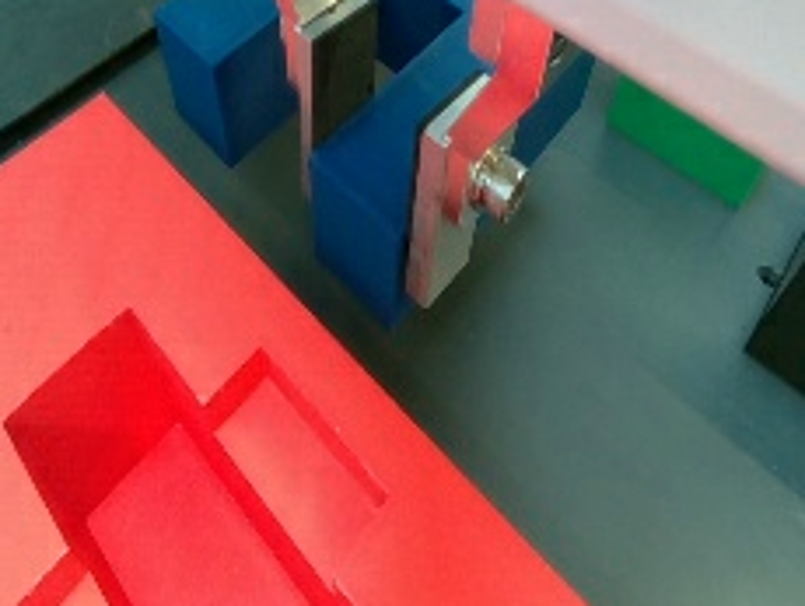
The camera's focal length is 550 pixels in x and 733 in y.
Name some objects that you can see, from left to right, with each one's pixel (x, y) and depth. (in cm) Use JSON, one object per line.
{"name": "red plastic board", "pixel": [320, 492], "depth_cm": 12.3}
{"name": "green block", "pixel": [726, 169], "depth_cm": 21.3}

